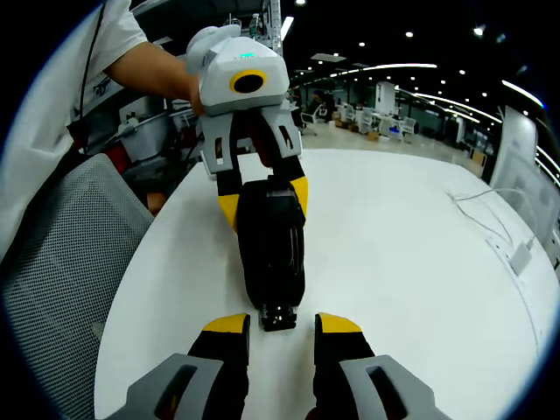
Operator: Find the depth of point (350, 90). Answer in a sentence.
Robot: In camera coordinates, point (350, 90) has a depth of 156.0 in.
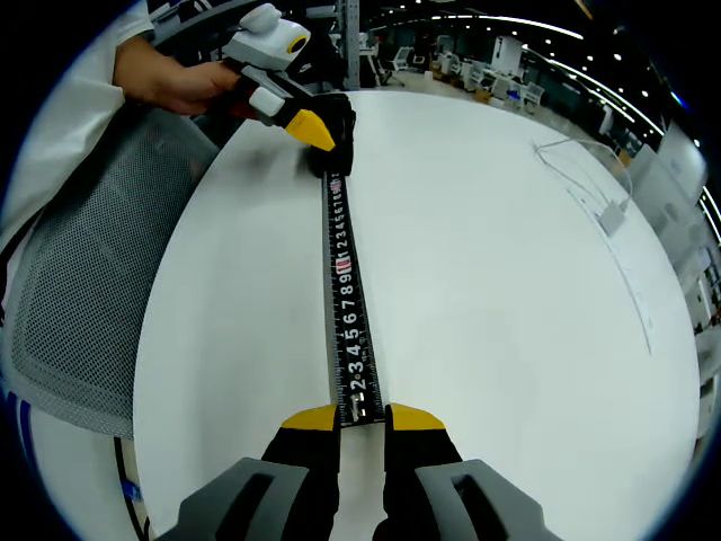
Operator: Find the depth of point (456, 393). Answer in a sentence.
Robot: In camera coordinates, point (456, 393) has a depth of 5.2 in.
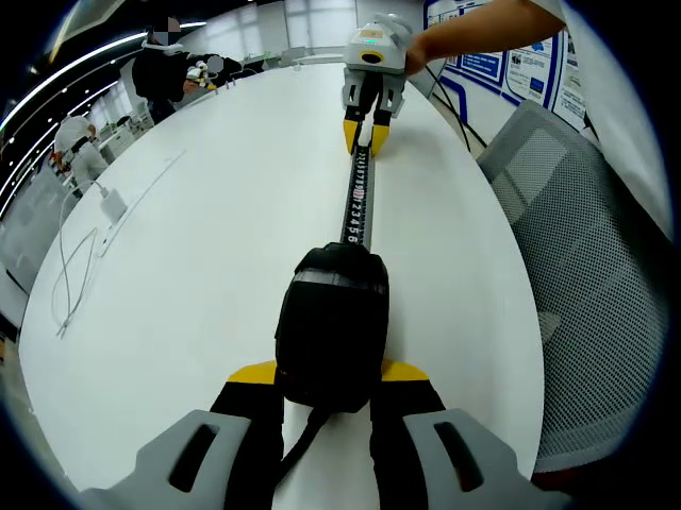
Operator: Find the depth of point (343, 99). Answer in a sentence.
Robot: In camera coordinates, point (343, 99) has a depth of 9.8 in.
